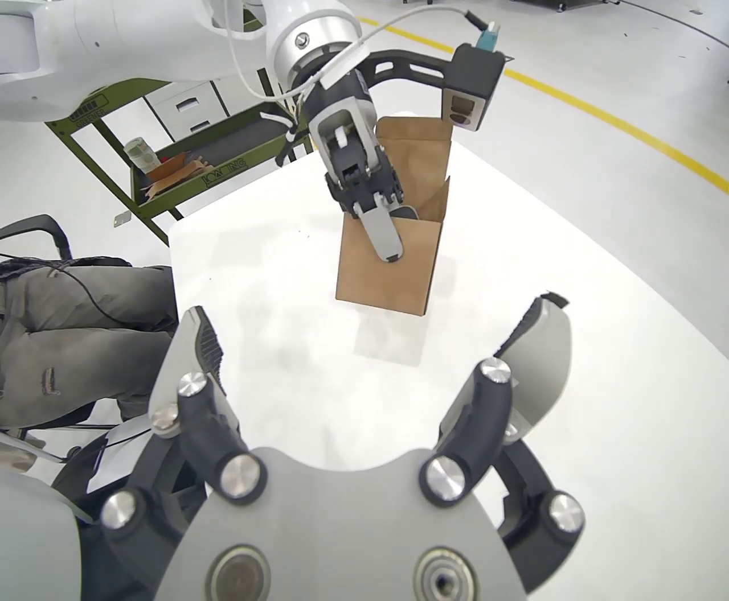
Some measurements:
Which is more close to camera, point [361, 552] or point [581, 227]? point [361, 552]
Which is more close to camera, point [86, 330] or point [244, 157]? point [86, 330]
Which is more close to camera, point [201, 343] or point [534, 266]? point [201, 343]
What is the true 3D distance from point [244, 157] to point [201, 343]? 89.9 cm
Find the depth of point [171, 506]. 6.3 cm
